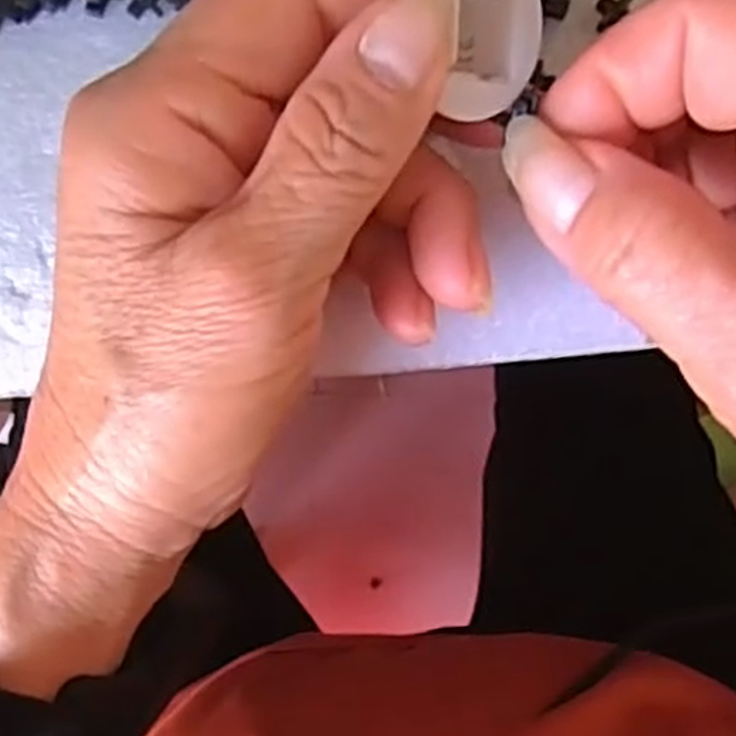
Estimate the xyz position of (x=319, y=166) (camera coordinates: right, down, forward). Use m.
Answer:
(-0.009, -0.033, 0.167)

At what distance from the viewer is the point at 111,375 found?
16.8cm

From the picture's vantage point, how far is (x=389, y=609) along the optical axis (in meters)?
0.97

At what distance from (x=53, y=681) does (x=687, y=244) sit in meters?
0.14

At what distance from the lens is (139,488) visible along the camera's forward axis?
0.564 ft

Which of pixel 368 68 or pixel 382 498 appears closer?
pixel 368 68

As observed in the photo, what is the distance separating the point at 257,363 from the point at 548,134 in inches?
2.81

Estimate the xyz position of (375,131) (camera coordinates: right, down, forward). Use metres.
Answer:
(0.000, -0.039, 0.171)

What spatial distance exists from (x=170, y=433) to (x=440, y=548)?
0.81m

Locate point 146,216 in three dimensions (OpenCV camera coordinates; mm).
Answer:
(-39, -26, 167)

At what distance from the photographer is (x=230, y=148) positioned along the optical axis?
0.18 m

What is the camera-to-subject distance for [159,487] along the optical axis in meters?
0.17

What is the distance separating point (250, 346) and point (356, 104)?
44 millimetres

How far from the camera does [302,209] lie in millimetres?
166

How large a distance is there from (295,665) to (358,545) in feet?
2.14

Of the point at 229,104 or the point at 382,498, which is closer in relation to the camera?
the point at 229,104

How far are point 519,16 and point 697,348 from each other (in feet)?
0.24

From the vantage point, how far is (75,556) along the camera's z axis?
0.573 feet

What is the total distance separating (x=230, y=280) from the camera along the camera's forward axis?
0.531 feet

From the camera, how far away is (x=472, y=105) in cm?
19.5
